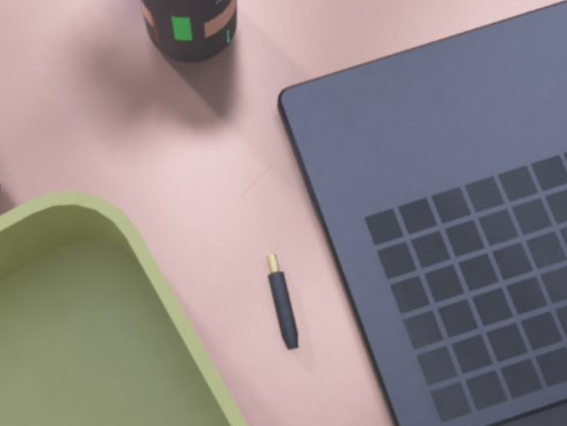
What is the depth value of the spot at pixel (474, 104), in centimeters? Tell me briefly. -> 50.0 cm or so.
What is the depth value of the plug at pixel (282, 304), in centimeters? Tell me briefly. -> 47.1 cm or so.
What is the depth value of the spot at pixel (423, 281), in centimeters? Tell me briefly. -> 47.5 cm or so.
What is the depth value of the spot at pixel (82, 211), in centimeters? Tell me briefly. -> 42.0 cm or so.
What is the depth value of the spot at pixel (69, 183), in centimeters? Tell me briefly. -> 49.1 cm or so.
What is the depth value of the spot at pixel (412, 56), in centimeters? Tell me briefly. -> 50.6 cm or so.
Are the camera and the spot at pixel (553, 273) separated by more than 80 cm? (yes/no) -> no
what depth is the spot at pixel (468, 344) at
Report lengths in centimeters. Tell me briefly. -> About 46.7 cm.
